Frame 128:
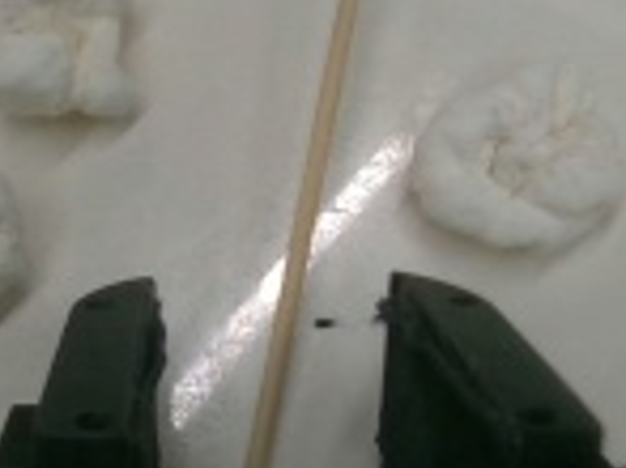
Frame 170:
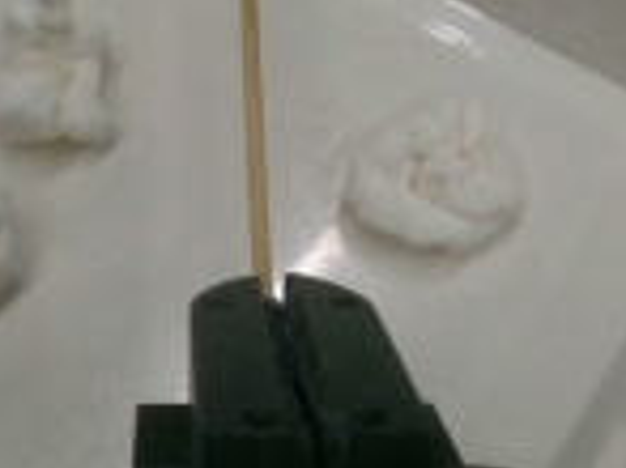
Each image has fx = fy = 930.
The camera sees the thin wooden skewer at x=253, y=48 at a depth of 17 centimetres.
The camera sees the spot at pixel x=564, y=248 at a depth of 15 centimetres.
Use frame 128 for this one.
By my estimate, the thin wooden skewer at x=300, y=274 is 12 centimetres from the camera.
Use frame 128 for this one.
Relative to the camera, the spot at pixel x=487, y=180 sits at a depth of 12 centimetres.
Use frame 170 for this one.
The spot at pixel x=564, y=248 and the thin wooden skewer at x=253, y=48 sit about 6 centimetres from each other.
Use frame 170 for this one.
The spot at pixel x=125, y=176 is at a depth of 15 centimetres.
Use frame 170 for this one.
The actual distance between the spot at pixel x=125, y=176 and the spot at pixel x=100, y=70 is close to 2 centimetres.
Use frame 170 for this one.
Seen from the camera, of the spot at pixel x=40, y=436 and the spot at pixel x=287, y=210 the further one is the spot at pixel x=287, y=210.
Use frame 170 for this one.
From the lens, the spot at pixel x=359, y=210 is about 15 centimetres away.
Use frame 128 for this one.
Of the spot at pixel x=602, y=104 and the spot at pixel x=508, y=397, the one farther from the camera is the spot at pixel x=602, y=104.
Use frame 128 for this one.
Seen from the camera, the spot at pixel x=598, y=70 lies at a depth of 14 centimetres.
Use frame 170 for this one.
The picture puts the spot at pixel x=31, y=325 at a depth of 13 centimetres.
